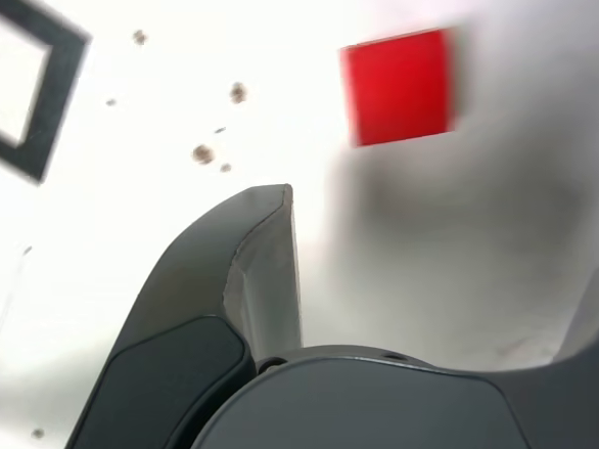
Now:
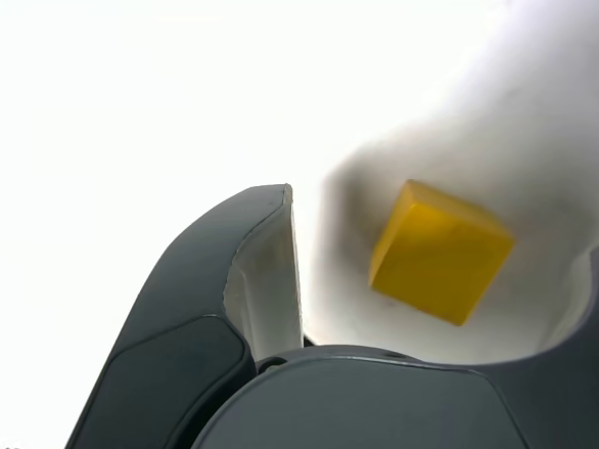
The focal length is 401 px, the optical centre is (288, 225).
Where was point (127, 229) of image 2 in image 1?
out of view
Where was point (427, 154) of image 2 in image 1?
out of view
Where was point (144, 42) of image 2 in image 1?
out of view
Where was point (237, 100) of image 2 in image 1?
out of view
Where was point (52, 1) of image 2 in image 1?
out of view
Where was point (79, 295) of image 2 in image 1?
out of view
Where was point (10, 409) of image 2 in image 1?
out of view
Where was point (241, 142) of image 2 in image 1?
out of view
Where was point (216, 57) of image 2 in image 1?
out of view
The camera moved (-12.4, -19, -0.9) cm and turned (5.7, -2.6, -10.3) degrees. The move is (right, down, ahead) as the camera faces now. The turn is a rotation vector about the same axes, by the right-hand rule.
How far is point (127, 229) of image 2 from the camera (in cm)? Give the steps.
In image 1: out of view, so can't triangulate
Depth by eye ≈ 22.8 cm
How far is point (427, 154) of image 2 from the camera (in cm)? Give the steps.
In image 1: out of view, so can't triangulate
Depth by eye ≈ 17.7 cm
